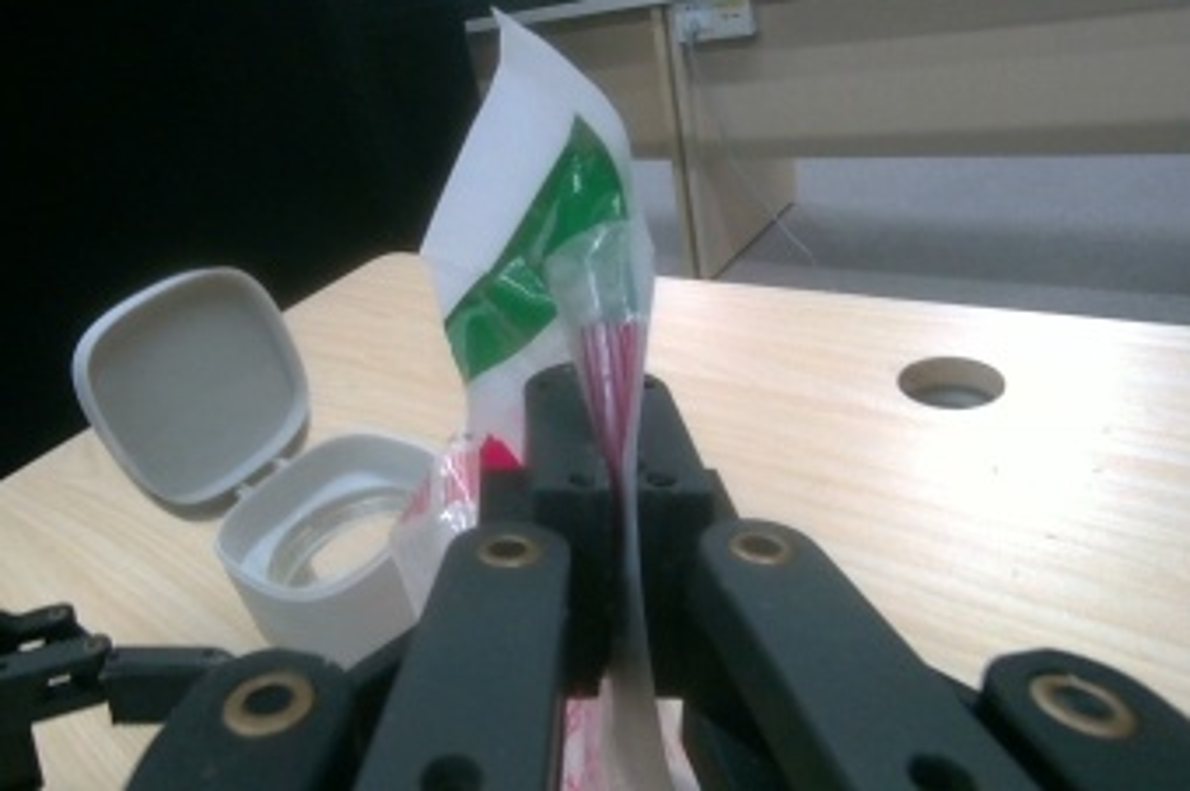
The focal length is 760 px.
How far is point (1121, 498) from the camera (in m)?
0.309
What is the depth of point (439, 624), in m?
0.060
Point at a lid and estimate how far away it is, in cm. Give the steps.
Position in the image: (190, 379)
Opposite edges: (106, 445), (283, 327)
Apparent span = √((283 − 106)² + (445 − 327)²) = 213 px
Actual span ≈ 7.3 cm
Distance from the camera = focal length × actual span / apparent span = 760 × 7.3 / 213 = 26.0 cm
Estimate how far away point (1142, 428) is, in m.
0.339
